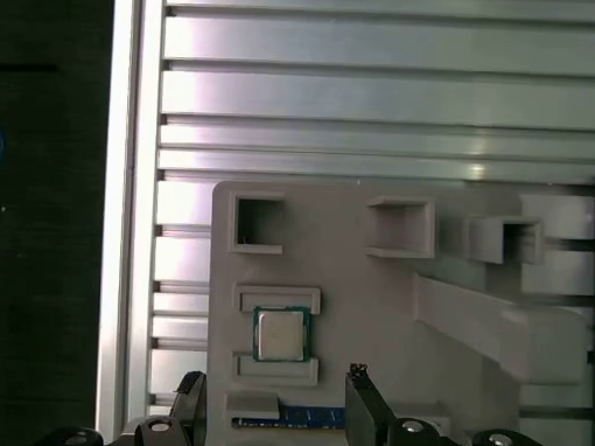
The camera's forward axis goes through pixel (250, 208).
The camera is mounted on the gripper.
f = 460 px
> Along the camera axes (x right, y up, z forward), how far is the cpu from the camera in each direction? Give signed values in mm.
21, -83, 305
